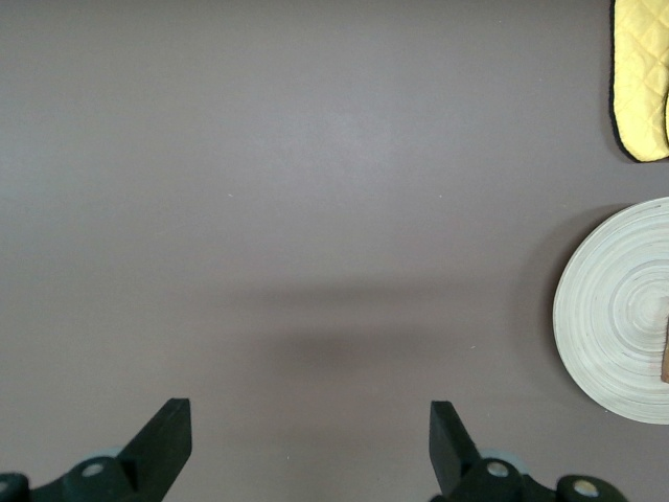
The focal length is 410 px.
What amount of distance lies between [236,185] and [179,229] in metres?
0.101

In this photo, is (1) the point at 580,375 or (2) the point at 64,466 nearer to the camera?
(1) the point at 580,375

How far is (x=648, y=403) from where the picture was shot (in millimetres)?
544

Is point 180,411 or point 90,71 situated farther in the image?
point 90,71

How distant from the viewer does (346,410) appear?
1.897ft

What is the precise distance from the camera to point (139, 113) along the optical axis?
21.04 inches

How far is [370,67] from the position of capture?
515 millimetres

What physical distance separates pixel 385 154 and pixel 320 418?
38.1 centimetres

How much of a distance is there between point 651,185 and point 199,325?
63.5 cm

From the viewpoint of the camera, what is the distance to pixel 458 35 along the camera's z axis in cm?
50.5

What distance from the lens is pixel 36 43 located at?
52.7cm

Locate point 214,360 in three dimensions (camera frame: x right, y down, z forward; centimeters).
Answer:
(-17.5, 14.9, 57.6)

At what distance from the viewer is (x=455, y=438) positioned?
12.1cm

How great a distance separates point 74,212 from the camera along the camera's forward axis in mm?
556

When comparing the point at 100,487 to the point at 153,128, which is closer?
the point at 100,487

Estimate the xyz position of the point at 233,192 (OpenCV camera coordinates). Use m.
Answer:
(-0.140, -0.084, 0.543)

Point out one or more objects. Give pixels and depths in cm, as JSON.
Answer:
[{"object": "yellow quilted mitt", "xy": [643, 78], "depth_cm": 49.0}]

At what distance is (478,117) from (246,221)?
332 millimetres
